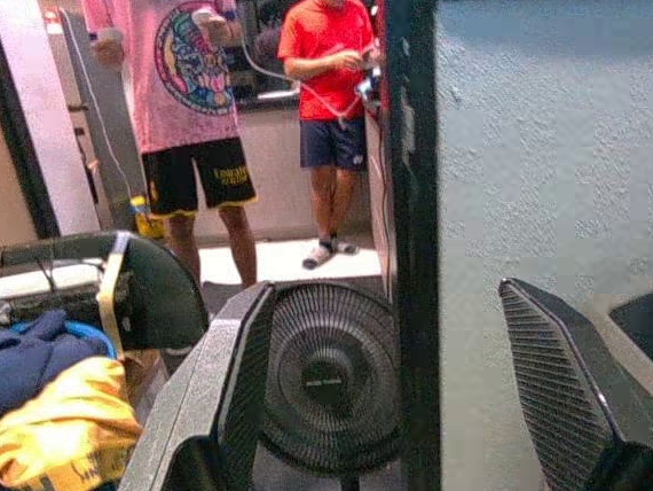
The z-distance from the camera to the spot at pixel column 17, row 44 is 1.193 m.
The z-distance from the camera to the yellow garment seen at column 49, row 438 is 0.374 m.
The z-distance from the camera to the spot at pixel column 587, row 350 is 0.079 m.
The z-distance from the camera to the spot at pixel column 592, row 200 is 0.384 m.
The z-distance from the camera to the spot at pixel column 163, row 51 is 1.356 m.
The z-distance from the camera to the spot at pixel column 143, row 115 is 1.432 m.
